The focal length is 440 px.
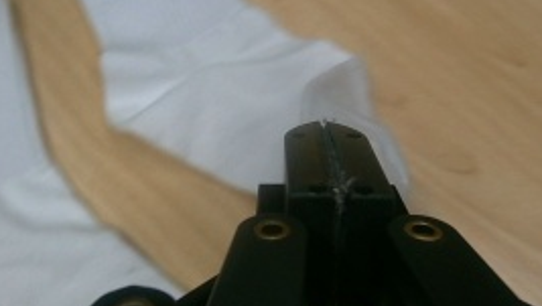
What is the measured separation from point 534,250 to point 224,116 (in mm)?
139

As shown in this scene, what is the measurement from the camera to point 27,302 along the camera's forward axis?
0.16 m

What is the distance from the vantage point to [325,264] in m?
0.08

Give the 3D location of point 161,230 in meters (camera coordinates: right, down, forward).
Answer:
(-0.043, 0.030, 0.174)

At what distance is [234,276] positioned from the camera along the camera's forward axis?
0.06m

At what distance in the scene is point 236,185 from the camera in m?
0.18

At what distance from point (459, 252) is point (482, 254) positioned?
0.407 ft

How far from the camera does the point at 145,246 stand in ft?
0.56

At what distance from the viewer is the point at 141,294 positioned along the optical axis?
63 millimetres

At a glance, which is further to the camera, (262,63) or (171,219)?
(262,63)

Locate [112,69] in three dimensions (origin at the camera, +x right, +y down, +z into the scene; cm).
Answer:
(-7.2, -3.8, 20.1)

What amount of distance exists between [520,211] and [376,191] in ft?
0.44

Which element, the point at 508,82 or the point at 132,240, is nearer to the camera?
the point at 132,240

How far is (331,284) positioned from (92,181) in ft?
0.43

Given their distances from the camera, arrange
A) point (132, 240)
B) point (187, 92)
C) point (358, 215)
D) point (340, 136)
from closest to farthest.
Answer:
point (358, 215)
point (340, 136)
point (132, 240)
point (187, 92)

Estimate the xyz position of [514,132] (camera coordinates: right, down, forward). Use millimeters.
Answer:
(110, -9, 197)

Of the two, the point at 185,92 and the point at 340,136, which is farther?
the point at 185,92

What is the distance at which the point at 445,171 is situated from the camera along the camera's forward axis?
7.43 inches

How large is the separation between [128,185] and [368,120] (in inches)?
4.17

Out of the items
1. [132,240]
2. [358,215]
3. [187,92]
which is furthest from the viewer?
[187,92]

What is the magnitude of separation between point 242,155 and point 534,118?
0.445ft

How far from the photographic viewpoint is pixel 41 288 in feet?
0.53

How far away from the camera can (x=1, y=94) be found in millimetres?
190
